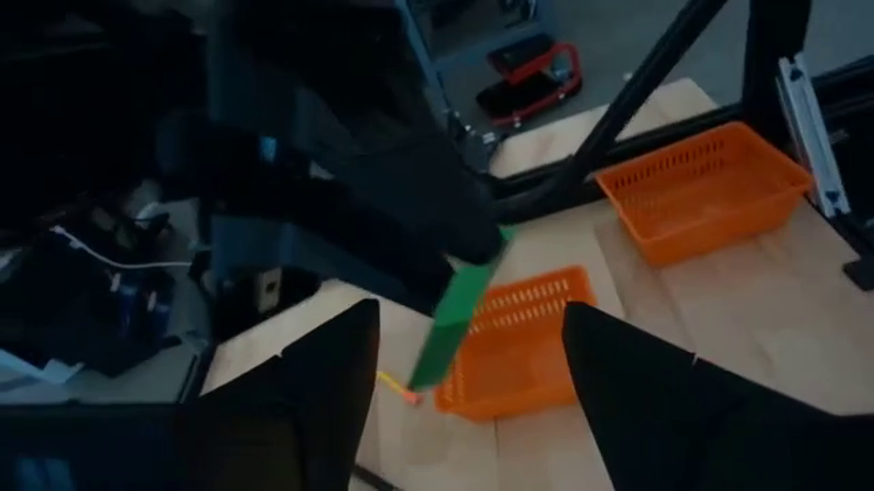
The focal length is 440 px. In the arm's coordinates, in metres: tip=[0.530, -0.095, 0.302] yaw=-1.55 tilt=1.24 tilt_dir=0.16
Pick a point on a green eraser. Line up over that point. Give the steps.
Green eraser: pixel (469, 284)
Going straight down, the gripper lands at: (480, 326)
Gap right in the image ~ 0.003 m
Gap up in the image ~ -0.003 m
Image right, in the arm's axes = (cos(yaw), sin(yaw)) = (cos(-1.55), sin(-1.55)) = (0.021, -1.000)
Image up, in the arm's axes = (-sin(yaw), cos(yaw)) = (1.000, 0.021)
Move = gap right * image right + gap up * image up = 0.003 * (0.021, -1.000) + (-0.003) * (1.000, 0.021) = (-0.003, -0.003) m
Goal = tip + move = (0.530, -0.095) + (-0.003, -0.003) = (0.527, -0.098) m
Distance to move = sqrt((-0.003)**2 + (-0.003)**2) = 0.004 m
Lined up before moving (within 0.02 m)? 0.004 < 0.02, so yes
